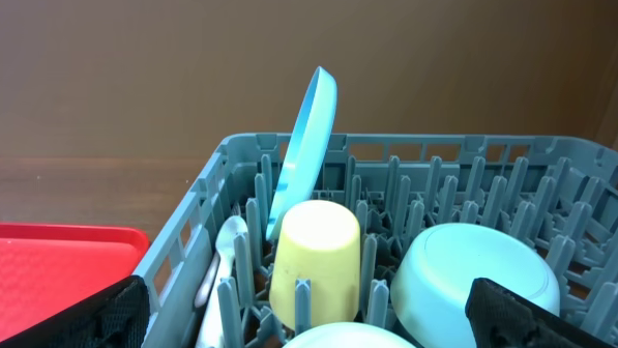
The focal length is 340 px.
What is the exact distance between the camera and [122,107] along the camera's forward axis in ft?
1.94

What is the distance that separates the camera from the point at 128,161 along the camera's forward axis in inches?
24.71

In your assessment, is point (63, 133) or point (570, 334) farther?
point (63, 133)

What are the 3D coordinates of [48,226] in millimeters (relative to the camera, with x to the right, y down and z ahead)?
(-323, 65, 413)

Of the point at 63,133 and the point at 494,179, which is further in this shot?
the point at 63,133

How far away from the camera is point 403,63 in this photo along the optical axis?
0.55m

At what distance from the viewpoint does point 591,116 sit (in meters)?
0.59

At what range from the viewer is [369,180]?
480 mm

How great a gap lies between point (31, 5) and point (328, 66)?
0.48 m

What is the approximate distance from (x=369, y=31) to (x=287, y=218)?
400mm

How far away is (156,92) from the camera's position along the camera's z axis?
0.58 m

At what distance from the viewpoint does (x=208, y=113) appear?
1.952 ft

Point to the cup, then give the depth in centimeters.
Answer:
(312, 255), 22.6 centimeters

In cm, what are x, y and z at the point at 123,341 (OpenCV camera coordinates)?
(-4.6, 4.2, 8.4)

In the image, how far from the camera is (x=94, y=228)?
0.41 metres

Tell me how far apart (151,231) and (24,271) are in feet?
0.43

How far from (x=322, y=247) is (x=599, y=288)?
300mm

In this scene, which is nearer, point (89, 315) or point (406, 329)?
point (89, 315)
